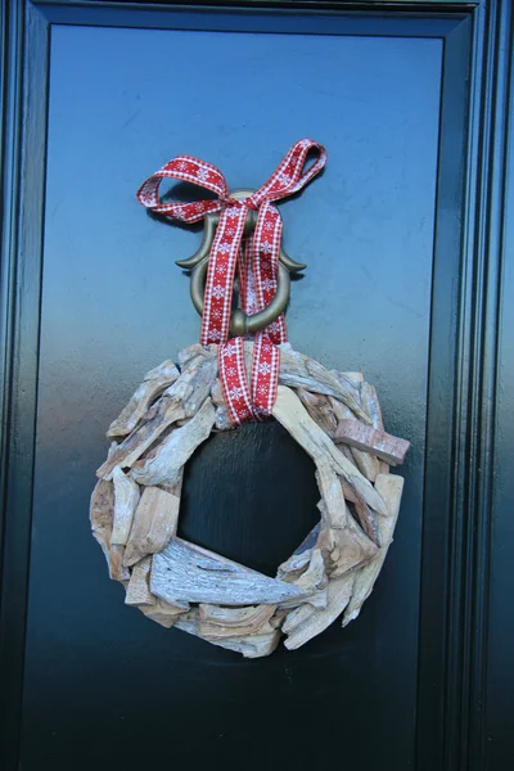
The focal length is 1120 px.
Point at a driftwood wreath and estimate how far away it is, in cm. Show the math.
Pixel: (213, 576)
Endpoints: (93, 522), (401, 488)
Apparent size = √((401 − 93)² + (522 − 488)²) = 310 px
True size ≈ 29.7 cm
Depth = focal length × true size / apparent size = 1120 × 29.7 / 310 = 107.3 cm
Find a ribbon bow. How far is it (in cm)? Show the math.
Pixel: (246, 262)
Endpoints: (215, 167), (248, 419)
Apparent size = √((248 − 215)² + (419 − 167)²) = 254 px
True size ≈ 25.2 cm
Depth = focal length × true size / apparent size = 1120 × 25.2 / 254 = 111.1 cm
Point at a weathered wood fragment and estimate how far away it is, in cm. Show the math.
Pixel: (212, 578)
Endpoints: (153, 567), (303, 595)
Apparent size = √((303 − 153)² + (595 − 567)²) = 153 px
True size ≈ 14.5 cm
Depth = focal length × true size / apparent size = 1120 × 14.5 / 153 = 106.1 cm
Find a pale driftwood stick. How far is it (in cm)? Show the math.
Pixel: (386, 535)
Endpoints: (346, 625), (397, 477)
Apparent size = √((397 − 346)² + (625 − 477)²) = 157 px
True size ≈ 15.2 cm
Depth = focal length × true size / apparent size = 1120 × 15.2 / 157 = 108.4 cm
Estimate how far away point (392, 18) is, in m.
1.160
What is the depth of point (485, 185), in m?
1.154
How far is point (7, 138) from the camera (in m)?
1.161
